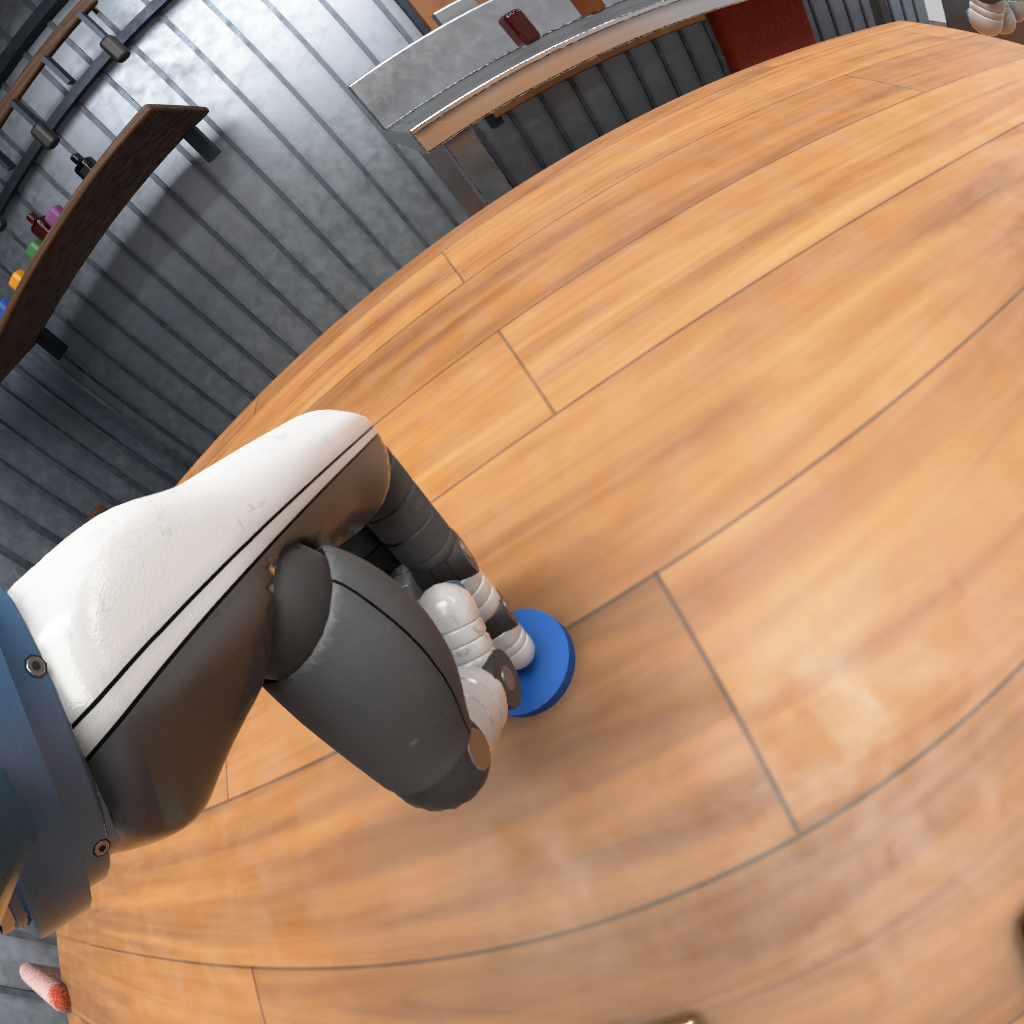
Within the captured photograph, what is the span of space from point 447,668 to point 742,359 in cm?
25.4

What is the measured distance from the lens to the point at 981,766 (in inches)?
4.46

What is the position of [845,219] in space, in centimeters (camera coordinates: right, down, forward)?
(25.5, -22.4, 27.8)

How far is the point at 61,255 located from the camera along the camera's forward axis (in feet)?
3.67

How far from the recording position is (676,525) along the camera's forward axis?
0.24m

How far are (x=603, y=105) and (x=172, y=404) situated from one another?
2821 millimetres

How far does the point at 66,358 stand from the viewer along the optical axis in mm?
1875

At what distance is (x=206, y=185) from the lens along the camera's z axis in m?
1.66

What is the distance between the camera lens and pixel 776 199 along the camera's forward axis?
1.074ft

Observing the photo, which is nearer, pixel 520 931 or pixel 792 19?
pixel 520 931

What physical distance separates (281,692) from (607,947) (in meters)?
0.18

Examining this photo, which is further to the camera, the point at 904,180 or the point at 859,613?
the point at 904,180

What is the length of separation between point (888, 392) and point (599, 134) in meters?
2.62

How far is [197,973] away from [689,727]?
0.46 meters

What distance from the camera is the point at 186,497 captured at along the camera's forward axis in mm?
83

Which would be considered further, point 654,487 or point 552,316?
point 552,316

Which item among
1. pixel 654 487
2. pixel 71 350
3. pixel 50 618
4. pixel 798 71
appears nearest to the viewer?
pixel 50 618

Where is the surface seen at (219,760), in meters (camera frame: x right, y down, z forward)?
(-0.054, 0.046, 0.073)

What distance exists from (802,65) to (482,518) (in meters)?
0.84

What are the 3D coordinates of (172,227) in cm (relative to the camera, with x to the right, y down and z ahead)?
(-161.8, -135.6, 172.8)

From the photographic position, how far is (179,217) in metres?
1.71

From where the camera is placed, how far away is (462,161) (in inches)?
35.42

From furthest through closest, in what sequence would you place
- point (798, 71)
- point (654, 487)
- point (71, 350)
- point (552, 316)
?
point (71, 350) > point (798, 71) > point (552, 316) > point (654, 487)
